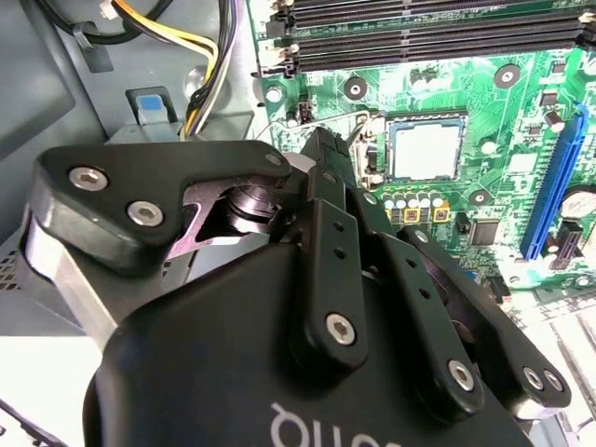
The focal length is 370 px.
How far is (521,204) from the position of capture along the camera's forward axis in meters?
0.234

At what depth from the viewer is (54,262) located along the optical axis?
0.074 metres

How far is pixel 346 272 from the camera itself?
8.4 centimetres

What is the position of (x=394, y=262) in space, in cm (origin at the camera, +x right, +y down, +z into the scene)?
(2.6, 1.1, 9.9)

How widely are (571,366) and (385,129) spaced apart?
0.652 ft

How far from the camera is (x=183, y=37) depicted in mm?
145

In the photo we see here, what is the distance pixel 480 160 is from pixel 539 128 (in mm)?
33

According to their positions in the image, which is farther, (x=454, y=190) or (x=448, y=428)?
(x=454, y=190)

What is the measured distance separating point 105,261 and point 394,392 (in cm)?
6.1

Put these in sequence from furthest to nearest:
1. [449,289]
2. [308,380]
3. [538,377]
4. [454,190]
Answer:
[454,190]
[449,289]
[538,377]
[308,380]

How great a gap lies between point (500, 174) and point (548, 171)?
0.026m

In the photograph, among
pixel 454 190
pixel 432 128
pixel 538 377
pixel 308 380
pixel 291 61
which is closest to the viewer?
pixel 308 380

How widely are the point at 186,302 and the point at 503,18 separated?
186 mm

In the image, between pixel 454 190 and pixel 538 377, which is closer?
pixel 538 377

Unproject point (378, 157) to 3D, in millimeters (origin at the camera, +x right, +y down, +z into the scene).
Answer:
(49, -38, 220)

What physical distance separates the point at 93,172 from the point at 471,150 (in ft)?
0.663

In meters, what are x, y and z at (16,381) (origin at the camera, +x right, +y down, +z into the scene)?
(-0.098, 0.056, 0.128)

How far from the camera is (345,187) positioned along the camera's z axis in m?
0.139

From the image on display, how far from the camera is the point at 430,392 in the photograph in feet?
0.229

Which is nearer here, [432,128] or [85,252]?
[85,252]

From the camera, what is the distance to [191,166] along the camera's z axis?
0.311 ft

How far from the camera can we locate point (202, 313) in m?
0.066

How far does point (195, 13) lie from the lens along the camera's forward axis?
0.191 meters
